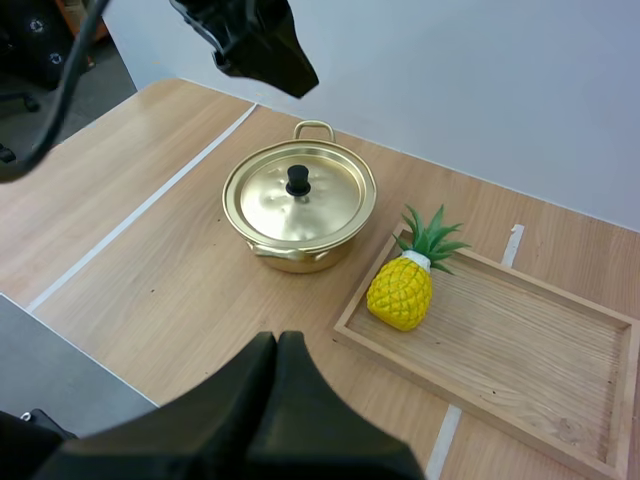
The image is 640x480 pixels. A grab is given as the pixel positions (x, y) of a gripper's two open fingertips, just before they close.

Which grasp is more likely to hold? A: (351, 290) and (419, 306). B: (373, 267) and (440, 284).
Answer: B

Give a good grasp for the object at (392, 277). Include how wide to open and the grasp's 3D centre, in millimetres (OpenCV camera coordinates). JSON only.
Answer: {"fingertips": [[372, 263], [443, 283]], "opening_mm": 74, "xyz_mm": [86, 31, 400]}

